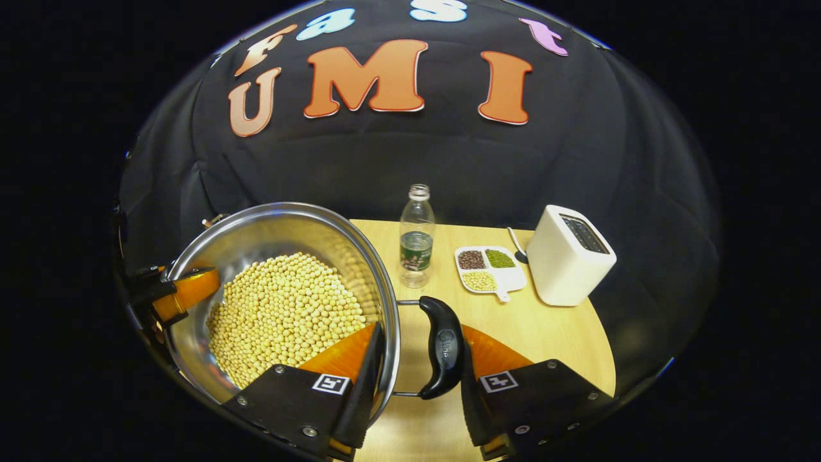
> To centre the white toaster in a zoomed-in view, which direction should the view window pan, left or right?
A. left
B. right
B. right
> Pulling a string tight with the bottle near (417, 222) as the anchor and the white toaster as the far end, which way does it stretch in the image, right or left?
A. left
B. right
B. right
